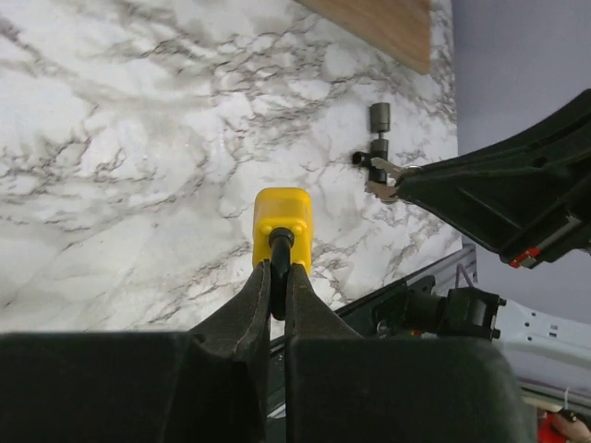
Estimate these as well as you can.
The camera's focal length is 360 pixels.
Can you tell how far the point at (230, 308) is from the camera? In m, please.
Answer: Estimated at 0.095 m.
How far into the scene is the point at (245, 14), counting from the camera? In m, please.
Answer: It's roughly 0.378 m from the lens.
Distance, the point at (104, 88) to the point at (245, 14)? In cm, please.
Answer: Roughly 17.7 cm in a straight line.
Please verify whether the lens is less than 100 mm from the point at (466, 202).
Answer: no
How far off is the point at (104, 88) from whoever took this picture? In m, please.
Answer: Somewhere near 0.285 m.
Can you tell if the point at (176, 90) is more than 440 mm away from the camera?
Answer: no
